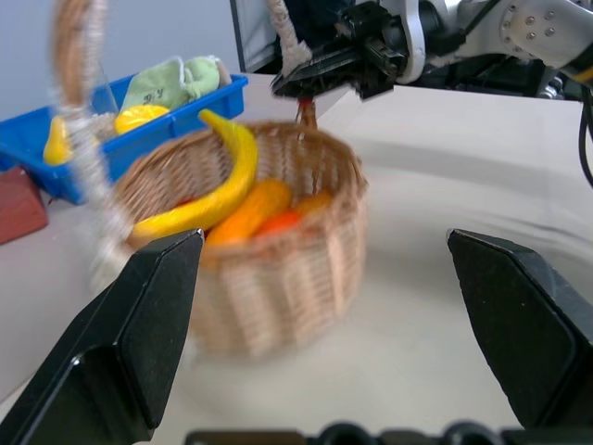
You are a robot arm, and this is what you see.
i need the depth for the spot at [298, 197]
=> 32.6 centimetres
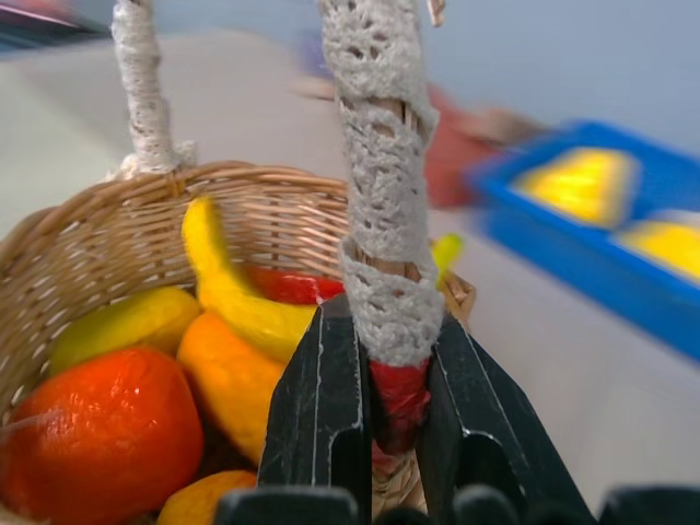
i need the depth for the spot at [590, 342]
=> 30.6 centimetres
